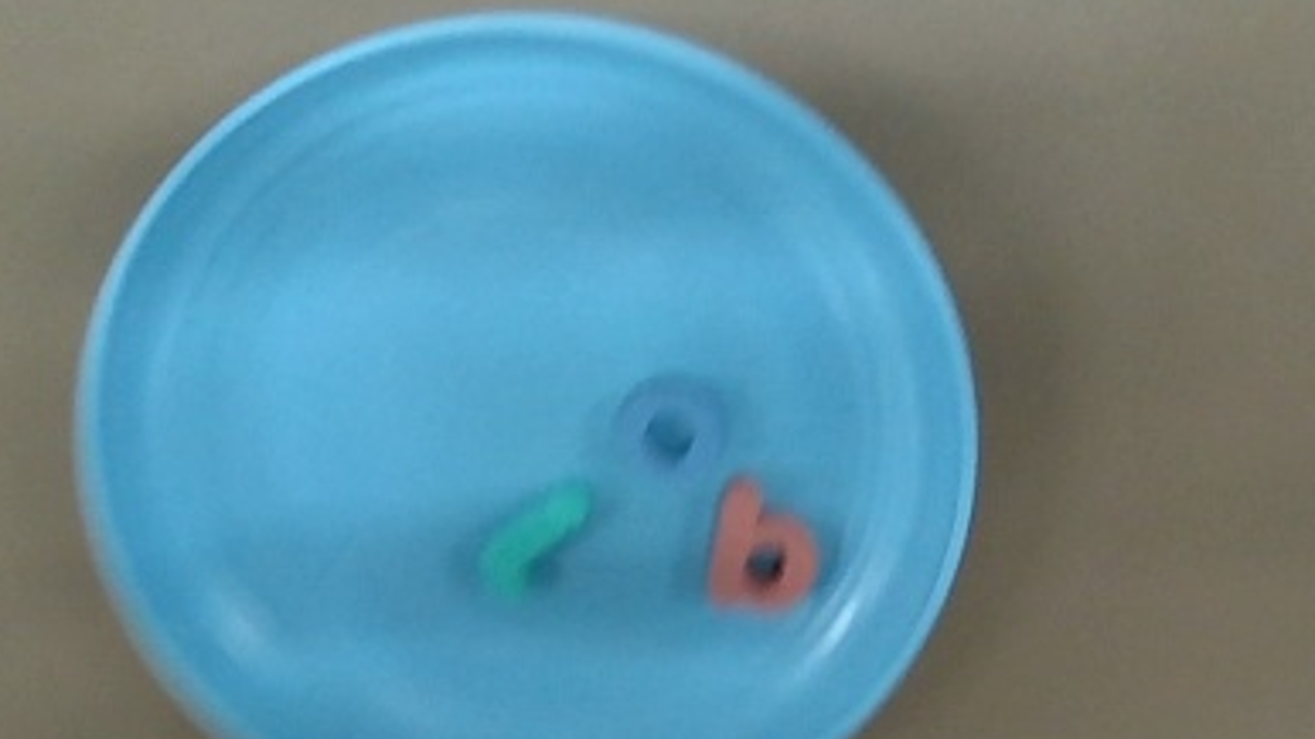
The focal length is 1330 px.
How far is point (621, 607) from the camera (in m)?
0.323
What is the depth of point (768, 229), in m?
0.285
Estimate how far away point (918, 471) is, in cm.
29.6
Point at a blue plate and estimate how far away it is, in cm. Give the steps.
Pixel: (526, 406)
Opposite edges: (80, 435), (972, 435)
Size in pixels = 972 - 80 = 892 px
Real size: about 19.6 cm
Depth = focal length * real size / size in pixels = 1330 * 19.6 / 892 = 29.2 cm
